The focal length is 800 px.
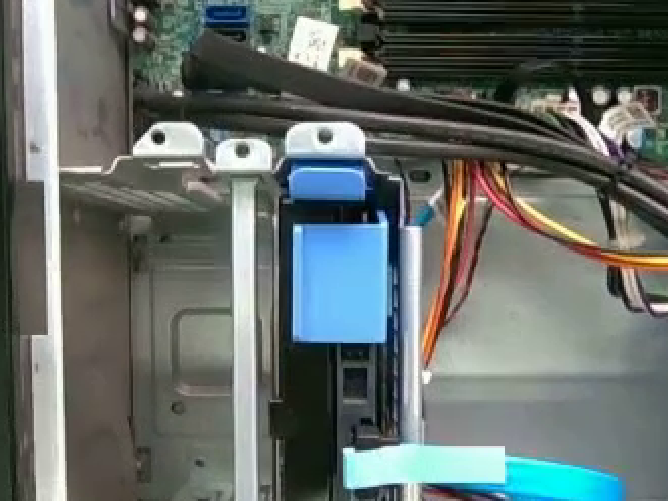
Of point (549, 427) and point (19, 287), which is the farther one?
point (549, 427)

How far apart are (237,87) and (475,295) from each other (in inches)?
5.35

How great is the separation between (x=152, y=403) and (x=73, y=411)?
0.272 feet

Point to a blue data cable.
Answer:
[505,481]

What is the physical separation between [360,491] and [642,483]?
20.4cm

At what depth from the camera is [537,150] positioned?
0.838 ft

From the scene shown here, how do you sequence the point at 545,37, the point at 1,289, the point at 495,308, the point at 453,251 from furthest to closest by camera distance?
the point at 495,308 > the point at 545,37 > the point at 453,251 > the point at 1,289

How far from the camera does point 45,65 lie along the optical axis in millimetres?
168

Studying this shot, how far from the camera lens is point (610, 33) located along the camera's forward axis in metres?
0.317

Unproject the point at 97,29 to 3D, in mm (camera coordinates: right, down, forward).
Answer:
(-82, -76, 286)

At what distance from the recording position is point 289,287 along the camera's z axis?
0.591 ft

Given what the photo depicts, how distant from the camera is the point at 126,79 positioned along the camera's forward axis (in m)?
0.317

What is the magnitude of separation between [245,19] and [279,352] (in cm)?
17.3

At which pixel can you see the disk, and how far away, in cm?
(340, 443), 17.9 cm

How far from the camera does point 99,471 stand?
26.6 centimetres

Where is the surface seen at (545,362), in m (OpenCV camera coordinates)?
(0.090, 0.048, 0.334)

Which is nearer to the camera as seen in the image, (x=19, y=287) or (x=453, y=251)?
(x=19, y=287)

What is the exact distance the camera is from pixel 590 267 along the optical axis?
1.102 ft

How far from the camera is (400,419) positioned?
0.608 feet
